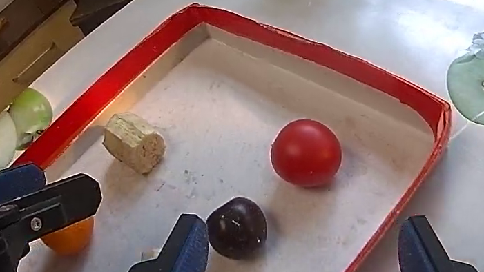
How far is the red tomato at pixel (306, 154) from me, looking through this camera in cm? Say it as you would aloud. Nineteen centimetres.
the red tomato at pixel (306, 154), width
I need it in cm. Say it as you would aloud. Three centimetres.
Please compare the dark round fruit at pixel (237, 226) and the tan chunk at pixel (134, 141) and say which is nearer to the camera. The dark round fruit.
